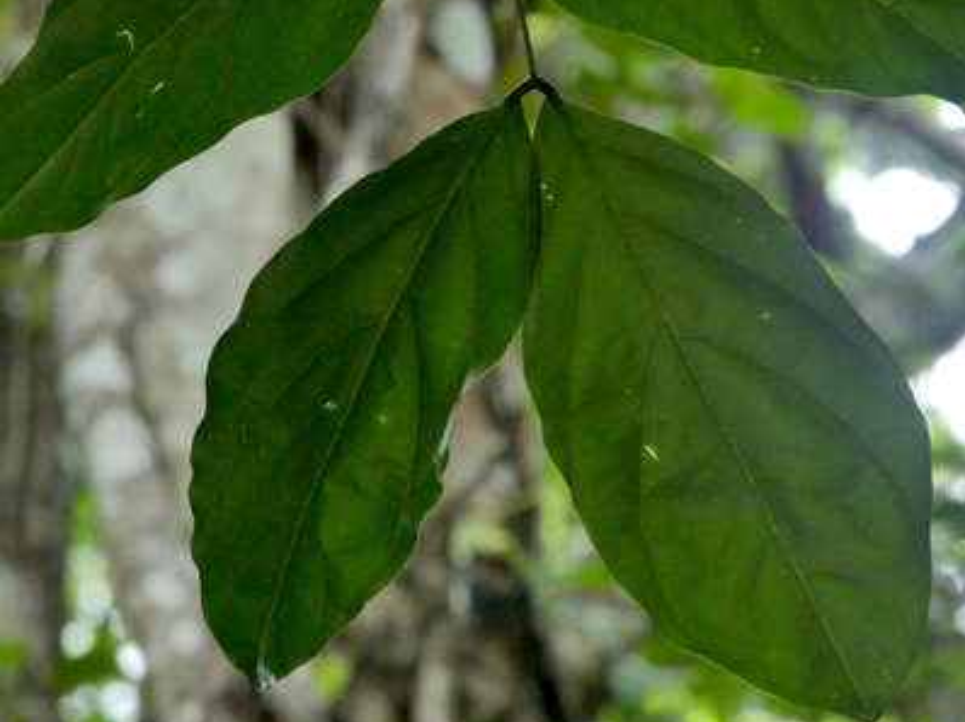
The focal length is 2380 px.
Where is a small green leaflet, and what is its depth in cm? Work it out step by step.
Position in the image: (728, 417)
Endpoints: (558, 102), (874, 713)
Size in the image = √((874 − 558)² + (713 − 102)²) = 688 px
Physical size ≈ 12.0 cm
Depth = focal length × physical size ÷ size in the image = 2380 × 12.0 ÷ 688 = 41.5 cm
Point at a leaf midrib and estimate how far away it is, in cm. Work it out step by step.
Position in the image: (711, 408)
Endpoints: (556, 107), (866, 708)
Size in the image = √((866 − 556)² + (708 − 107)²) = 676 px
Physical size ≈ 11.8 cm
Depth = focal length × physical size ÷ size in the image = 2380 × 11.8 ÷ 676 = 41.5 cm
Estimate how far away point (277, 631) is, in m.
0.43
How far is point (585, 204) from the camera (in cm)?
42.2
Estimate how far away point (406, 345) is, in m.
0.43
